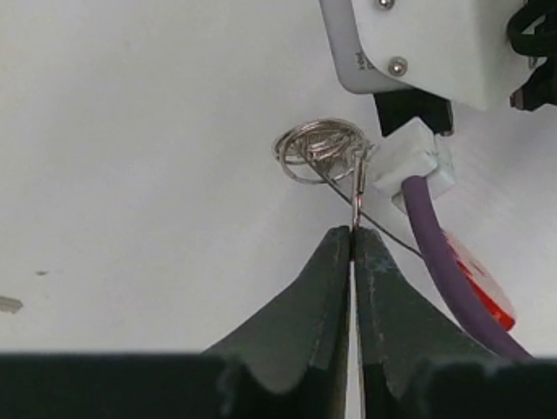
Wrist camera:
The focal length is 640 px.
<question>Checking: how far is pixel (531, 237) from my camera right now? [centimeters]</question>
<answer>31.4</answer>
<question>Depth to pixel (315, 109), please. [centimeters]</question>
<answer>33.2</answer>
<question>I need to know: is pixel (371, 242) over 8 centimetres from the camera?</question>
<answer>yes</answer>
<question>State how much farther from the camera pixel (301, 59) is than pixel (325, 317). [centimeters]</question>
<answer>24.0</answer>
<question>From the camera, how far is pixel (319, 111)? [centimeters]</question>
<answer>33.2</answer>
